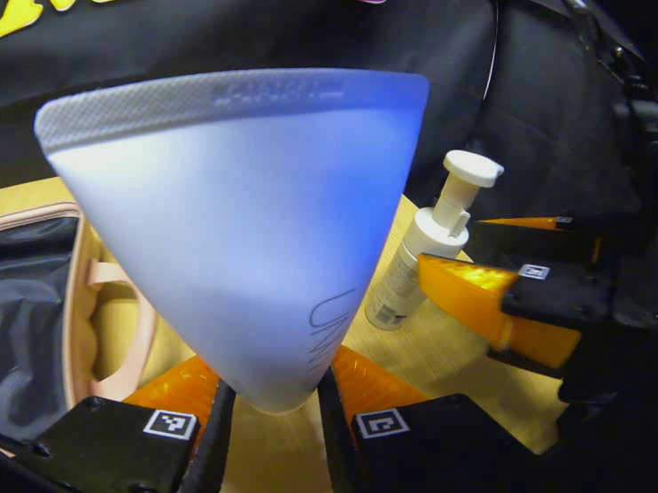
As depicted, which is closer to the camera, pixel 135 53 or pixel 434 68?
pixel 135 53

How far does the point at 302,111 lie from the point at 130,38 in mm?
448

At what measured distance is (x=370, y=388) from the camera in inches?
3.92

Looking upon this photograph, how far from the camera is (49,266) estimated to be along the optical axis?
0.609ft

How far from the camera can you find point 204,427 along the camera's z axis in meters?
0.068

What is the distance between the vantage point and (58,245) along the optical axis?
0.196 meters

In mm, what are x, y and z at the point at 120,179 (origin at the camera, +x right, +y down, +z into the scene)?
(-29, -10, 30)

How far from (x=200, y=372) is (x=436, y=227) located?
0.544 feet

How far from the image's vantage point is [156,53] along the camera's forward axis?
0.257m

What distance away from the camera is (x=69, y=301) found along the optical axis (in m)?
0.130

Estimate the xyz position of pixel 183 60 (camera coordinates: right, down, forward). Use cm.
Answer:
(-20.1, -31.0, 28.8)

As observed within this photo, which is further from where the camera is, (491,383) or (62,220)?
(491,383)

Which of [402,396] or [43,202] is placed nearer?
[402,396]

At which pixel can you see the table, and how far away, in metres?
(426, 352), 0.252 metres

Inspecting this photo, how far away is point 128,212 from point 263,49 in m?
0.457

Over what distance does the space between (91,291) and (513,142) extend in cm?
88.7

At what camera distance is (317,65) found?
15.42 inches

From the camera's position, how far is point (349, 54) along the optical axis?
39.7 cm
